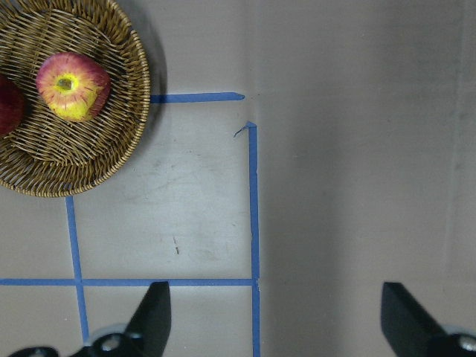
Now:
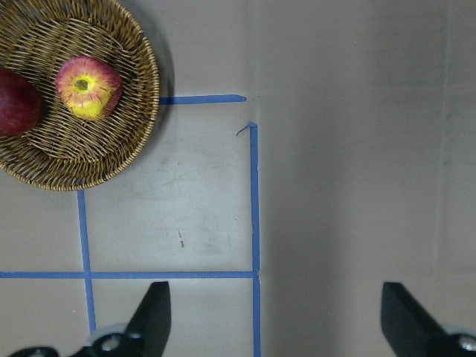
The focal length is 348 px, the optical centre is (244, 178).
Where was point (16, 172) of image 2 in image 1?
[0, 176]
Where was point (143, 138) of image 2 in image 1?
[133, 141]
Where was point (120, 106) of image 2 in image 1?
[108, 105]
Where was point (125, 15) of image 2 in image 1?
[111, 6]
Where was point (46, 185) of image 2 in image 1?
[31, 191]
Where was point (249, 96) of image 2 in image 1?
[248, 94]
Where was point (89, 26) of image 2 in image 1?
[73, 17]
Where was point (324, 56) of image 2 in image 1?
[329, 51]
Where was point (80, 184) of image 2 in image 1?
[67, 190]
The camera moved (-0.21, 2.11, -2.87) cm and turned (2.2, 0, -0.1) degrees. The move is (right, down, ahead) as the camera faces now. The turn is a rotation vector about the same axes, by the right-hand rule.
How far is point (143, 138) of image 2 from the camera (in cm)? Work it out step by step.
Match in image 1: (133, 141)
Lens distortion: small
With the camera's turn undone = (133, 141) rotated by (-2.2, 0, 0.1) degrees = (133, 154)
Parallax in y = 154 - 138 = 16 px
Pixels from centre = 154 - 178 = -24 px
Depth = (focal length · move down - pixels from centre · move ahead) / parallax = (348 · 2.11 - (-24) · (-2.87)) / 16 = (734.28 - 68.88) / 16 = 665.4 / 16 = 41.6 cm
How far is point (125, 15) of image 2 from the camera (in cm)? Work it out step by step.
Match in image 1: (111, 6)
Lens distortion: small
With the camera's turn undone = (111, 6) rotated by (-2.2, 0, 0.1) degrees = (114, 22)
Parallax in x = 114 - 125 = -11 px
Pixels from centre = 114 - 244 = -130 px
Depth = (focal length · move right - pixels from centre · move ahead) / parallax = (348 · (-0.21) - (-130) · (-2.87)) / (-11) = (-73.08 - 373.1) / (-11) = -446.18 / (-11) = 40.6 cm
